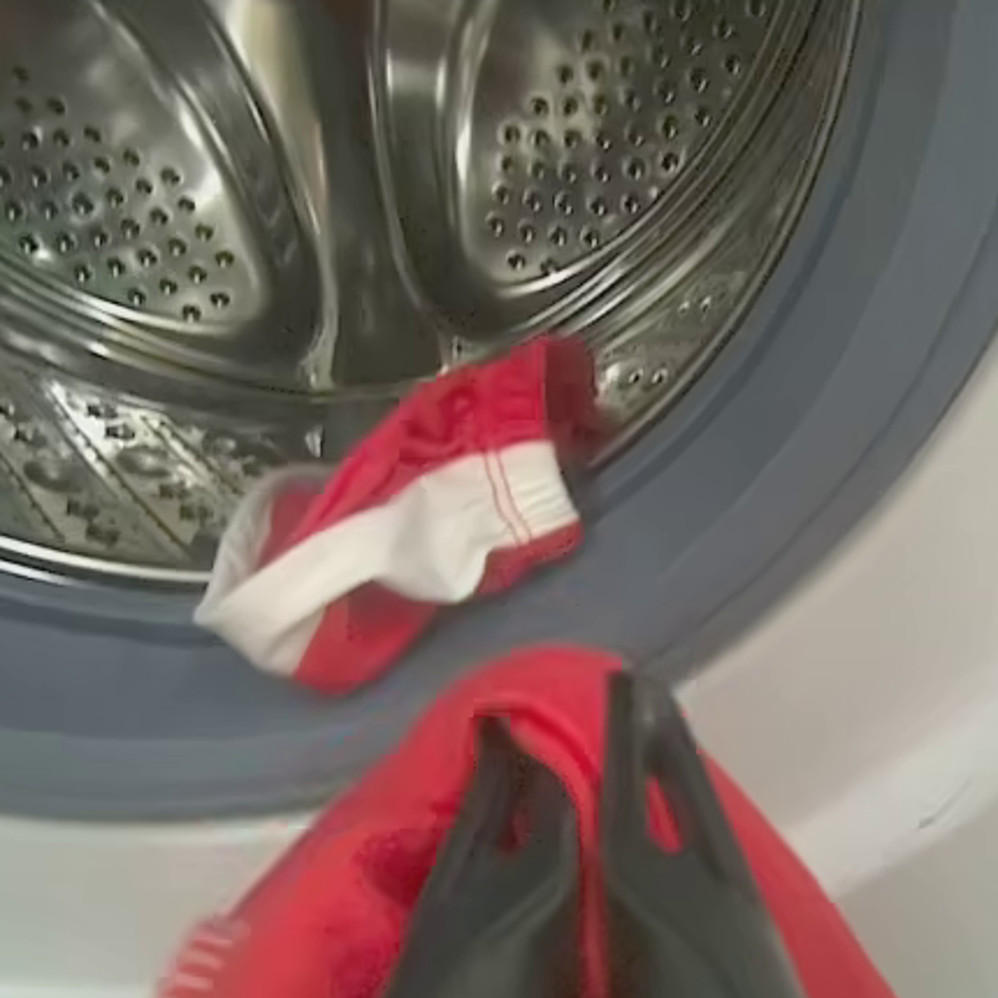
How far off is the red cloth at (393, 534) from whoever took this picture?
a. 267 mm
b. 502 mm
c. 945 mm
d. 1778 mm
a.
